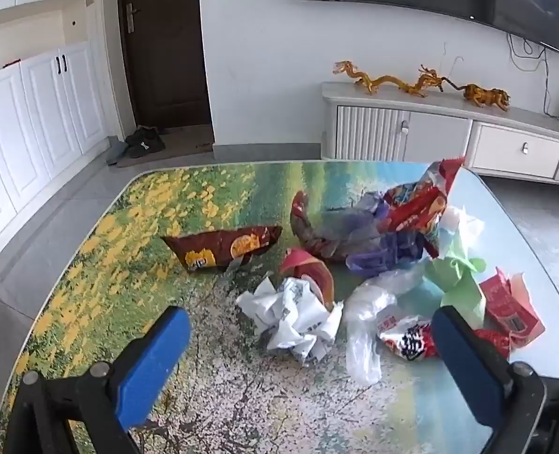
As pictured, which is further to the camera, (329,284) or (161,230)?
(161,230)

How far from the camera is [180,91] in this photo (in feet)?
6.381

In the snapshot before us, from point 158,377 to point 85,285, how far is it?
272 millimetres

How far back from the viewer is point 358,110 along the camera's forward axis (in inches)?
39.89

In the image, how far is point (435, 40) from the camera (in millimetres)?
974

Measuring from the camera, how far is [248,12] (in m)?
1.058

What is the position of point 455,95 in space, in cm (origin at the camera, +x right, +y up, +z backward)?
(83.6, 64.4, -109.6)

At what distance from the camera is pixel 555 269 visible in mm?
726

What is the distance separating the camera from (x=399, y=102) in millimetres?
964

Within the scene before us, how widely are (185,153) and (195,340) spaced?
1.672 meters

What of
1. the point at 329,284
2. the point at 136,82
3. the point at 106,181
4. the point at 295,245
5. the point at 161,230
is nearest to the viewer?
the point at 329,284

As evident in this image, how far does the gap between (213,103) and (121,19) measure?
4.454 feet

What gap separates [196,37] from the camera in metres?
1.654

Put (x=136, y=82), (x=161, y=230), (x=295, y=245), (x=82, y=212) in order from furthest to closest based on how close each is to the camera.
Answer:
(x=136, y=82) → (x=82, y=212) → (x=161, y=230) → (x=295, y=245)

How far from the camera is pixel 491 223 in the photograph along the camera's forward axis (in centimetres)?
29.6

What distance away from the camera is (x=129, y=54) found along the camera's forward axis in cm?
178.2

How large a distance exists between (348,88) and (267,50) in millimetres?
434

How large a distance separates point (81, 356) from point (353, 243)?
0.279 m

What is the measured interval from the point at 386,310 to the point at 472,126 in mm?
1149

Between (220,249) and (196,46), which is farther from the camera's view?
(196,46)

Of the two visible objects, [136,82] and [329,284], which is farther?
[136,82]

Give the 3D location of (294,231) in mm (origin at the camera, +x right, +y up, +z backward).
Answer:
(14, -5, -283)

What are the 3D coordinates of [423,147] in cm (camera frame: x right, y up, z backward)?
(59.2, 33.4, -106.0)
